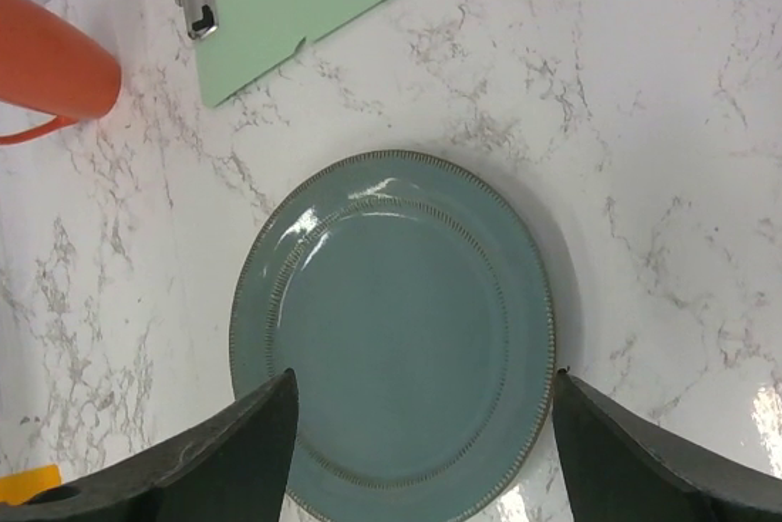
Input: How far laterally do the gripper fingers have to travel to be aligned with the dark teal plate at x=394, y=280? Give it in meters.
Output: left by 0.018 m
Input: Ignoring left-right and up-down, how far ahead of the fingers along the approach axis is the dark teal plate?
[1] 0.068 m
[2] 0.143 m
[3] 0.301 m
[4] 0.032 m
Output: 2
